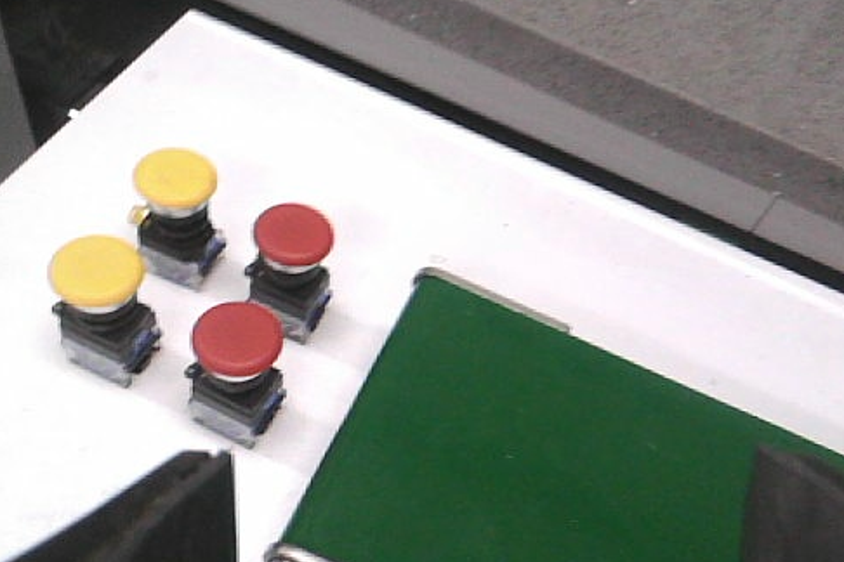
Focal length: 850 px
[request] If a robot told to pick up whichever of the red button at pixel (238, 335) or the yellow button at pixel (96, 271) is on the left grabbed the wrong one, which did it grab?
[reply] the red button
[request] If this image had been mistakenly mirrored left-to-right, on which side of the yellow button at pixel (96, 271) would the red button at pixel (238, 335) appear, left or right?
[reply] left
